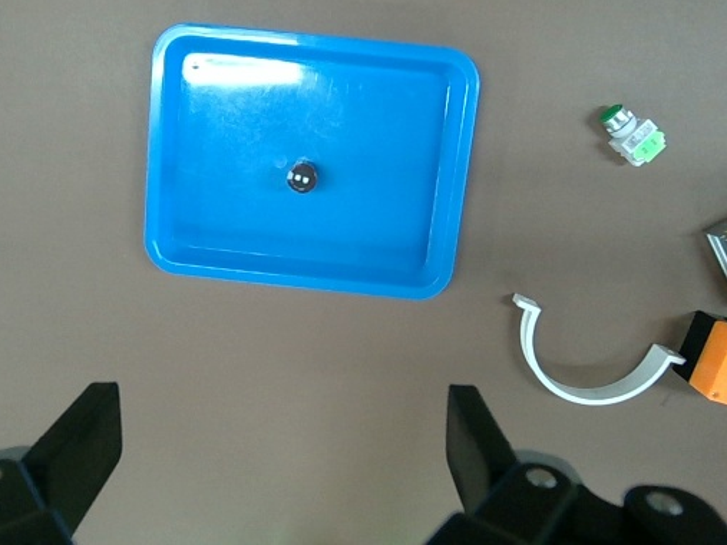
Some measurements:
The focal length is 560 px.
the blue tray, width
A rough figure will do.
It measures about 33 cm.
